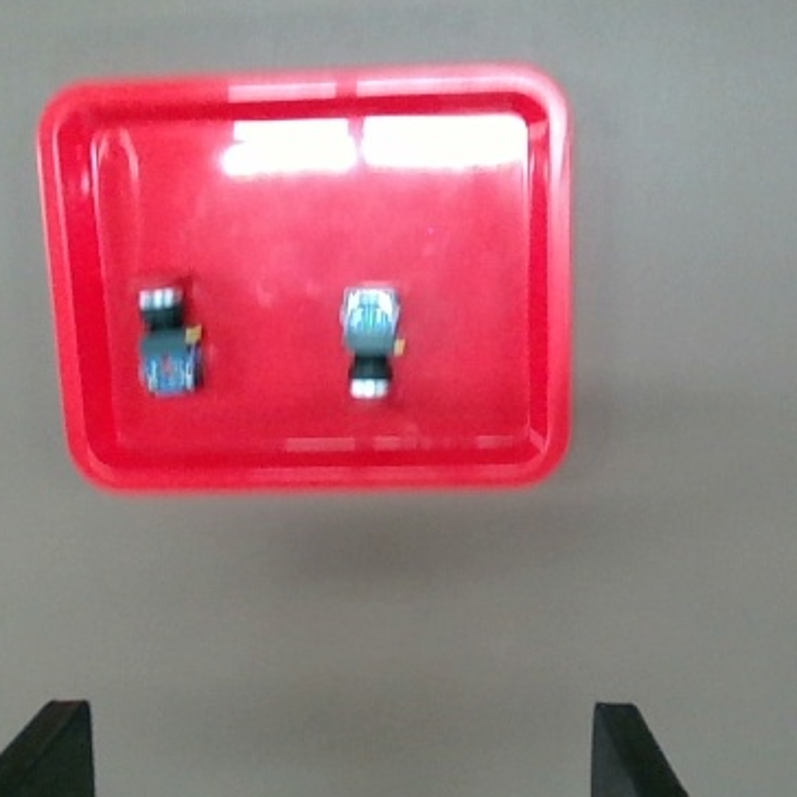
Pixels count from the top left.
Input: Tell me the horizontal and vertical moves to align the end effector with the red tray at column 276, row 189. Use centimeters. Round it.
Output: 7 centimeters left and 17 centimeters up.
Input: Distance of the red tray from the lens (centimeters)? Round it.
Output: 56 centimeters, roughly.
